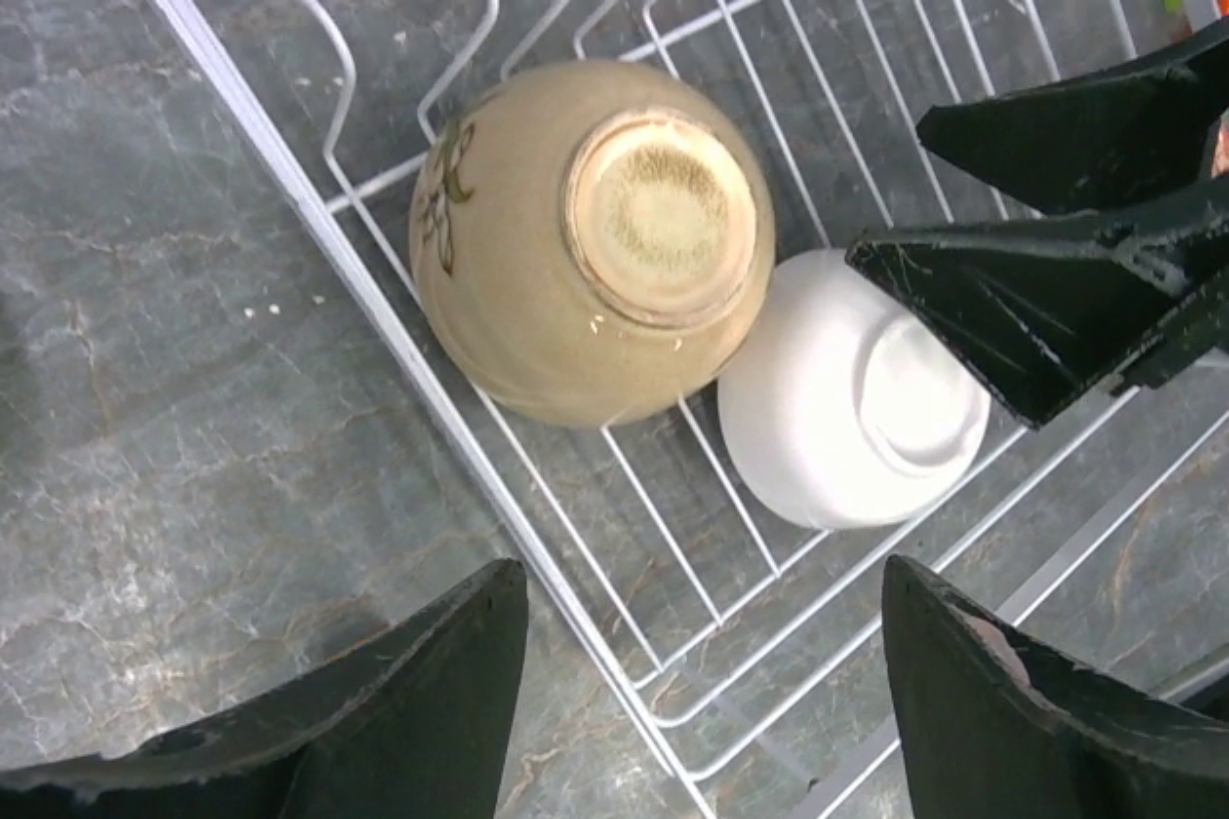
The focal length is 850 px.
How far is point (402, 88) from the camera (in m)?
0.28
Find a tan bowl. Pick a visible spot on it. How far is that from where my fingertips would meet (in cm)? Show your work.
Where the fingertips would meet: pixel (700, 576), depth ~ 14.9 cm
Tan bowl: pixel (592, 209), depth ~ 22.1 cm
Ahead = object depth - fingertip depth = 22.1 - 14.9 = 7.2 cm
Right of the fingertips ~ -2.9 cm
Down from the fingertips ~ -8.7 cm
Distance = sqrt(ahead**2 + right**2 + down**2) = sqrt(7.2**2 + (-2.9)**2 + (-8.7)**2) = 11.7 cm
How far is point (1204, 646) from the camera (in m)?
0.50
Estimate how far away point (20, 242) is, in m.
0.24
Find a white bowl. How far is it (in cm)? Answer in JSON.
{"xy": [855, 410], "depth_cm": 28.3}
